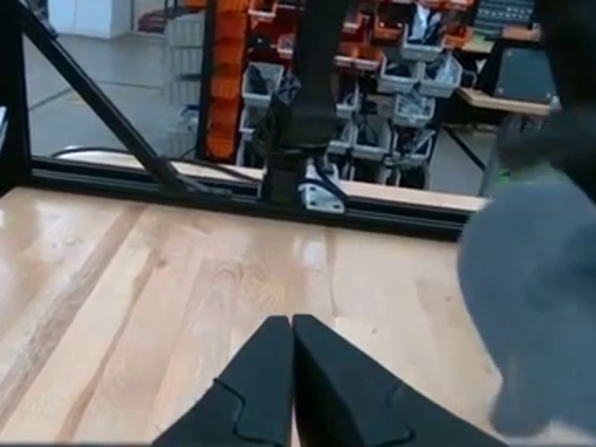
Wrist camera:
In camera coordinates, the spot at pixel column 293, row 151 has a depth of 27.2 inches.
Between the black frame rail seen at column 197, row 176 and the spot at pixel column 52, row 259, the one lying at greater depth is the black frame rail seen at column 197, row 176.
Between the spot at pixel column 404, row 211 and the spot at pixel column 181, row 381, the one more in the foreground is the spot at pixel column 181, row 381.
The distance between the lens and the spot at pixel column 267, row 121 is 27.1 inches.
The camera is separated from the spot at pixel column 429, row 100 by 89.6 inches.
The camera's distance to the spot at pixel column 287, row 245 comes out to 25.3 inches.
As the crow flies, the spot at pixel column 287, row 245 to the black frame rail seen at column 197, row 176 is 7.9 inches.
